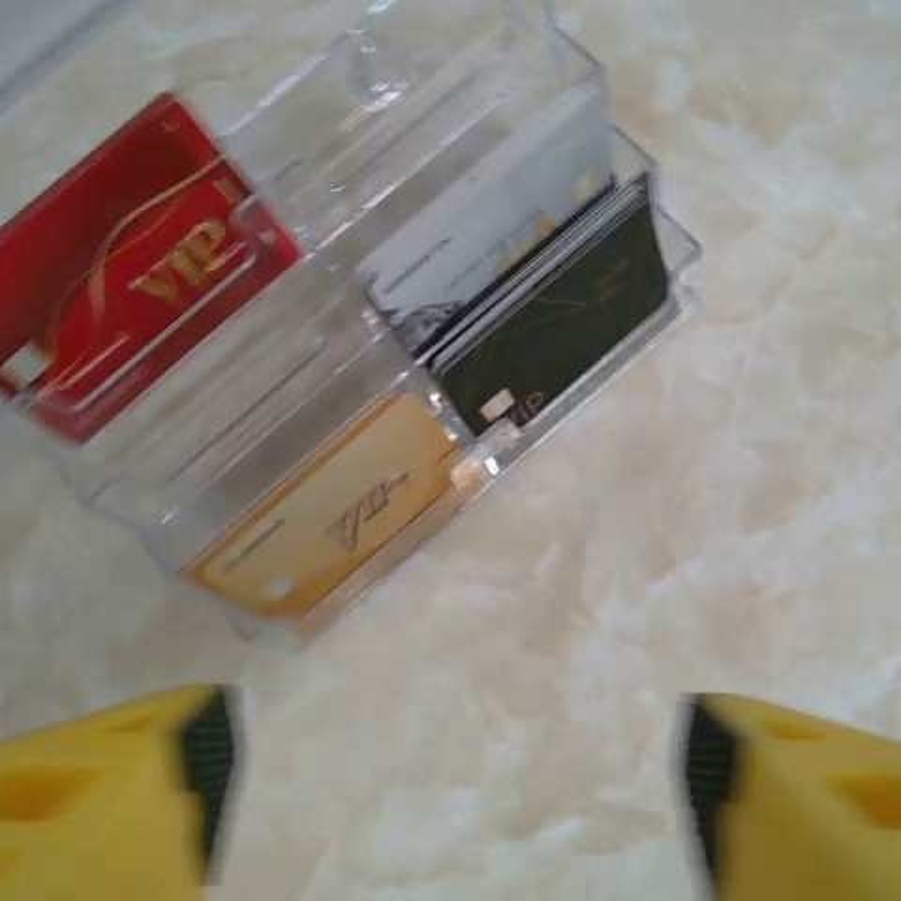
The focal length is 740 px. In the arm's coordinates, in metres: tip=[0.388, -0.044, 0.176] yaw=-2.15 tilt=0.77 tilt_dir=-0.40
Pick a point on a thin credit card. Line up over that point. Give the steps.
Thin credit card: pixel (509, 365)
Where the gripper would land: (539, 703)
Error right in the picture ≈ -0.004 m
Error up in the picture ≈ 0.103 m
Picture right, in the arm's axes = (cos(yaw), sin(yaw)) = (cos(-2.15), sin(-2.15)) = (-0.547, -0.837)
Picture up, in the arm's axes = (-sin(yaw), cos(yaw)) = (0.837, -0.547)
Move = error right × picture right + error up × picture up = -0.004 × (-0.547, -0.837) + 0.103 × (0.837, -0.547) = (0.088, -0.053) m
Goal = tip + move = (0.388, -0.044) + (0.088, -0.053) = (0.476, -0.097) m
Length of the move = √(0.088² + (-0.053)²) = 0.103 m
Lined up to begin with (within 0.02 m)? 0.103 ≥ 0.02, so no
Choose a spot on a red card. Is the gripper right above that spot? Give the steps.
Red card: pixel (117, 271)
Where the gripper would land: (539, 703)
Error right in the picture ≈ -0.106 m
Error up in the picture ≈ 0.113 m
Picture right, in the arm's axes = (cos(yaw), sin(yaw)) = (cos(-2.15), sin(-2.15)) = (-0.547, -0.837)
Picture up, in the arm's axes = (-sin(yaw), cos(yaw)) = (0.837, -0.547)
Move = error right × picture right + error up × picture up = -0.106 × (-0.547, -0.837) + 0.113 × (0.837, -0.547) = (0.153, 0.027) m
Goal = tip + move = (0.388, -0.044) + (0.153, 0.027) = (0.541, -0.017) m
Length of the move = √(0.153² + 0.027²) = 0.155 m
Lined up (within 0.02 m)? 0.155 ≥ 0.02, so no
